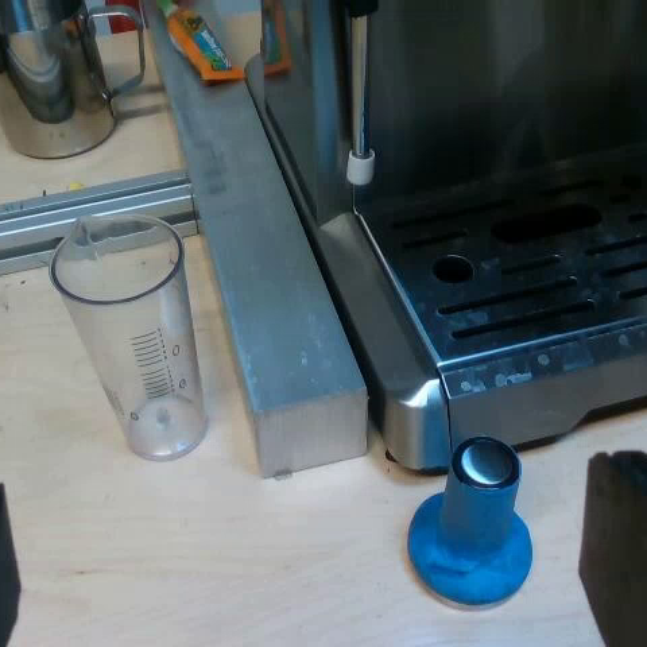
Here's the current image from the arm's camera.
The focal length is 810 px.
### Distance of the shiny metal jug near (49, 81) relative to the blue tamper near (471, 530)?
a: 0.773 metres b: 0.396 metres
b

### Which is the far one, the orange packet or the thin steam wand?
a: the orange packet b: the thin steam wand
a

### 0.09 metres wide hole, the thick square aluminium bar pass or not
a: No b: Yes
b

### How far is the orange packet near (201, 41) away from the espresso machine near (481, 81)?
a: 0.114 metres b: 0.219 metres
b

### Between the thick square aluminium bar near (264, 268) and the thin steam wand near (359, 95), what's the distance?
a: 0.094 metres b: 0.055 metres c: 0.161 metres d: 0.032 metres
a

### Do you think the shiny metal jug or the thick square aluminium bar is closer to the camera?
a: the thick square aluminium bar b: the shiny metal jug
a

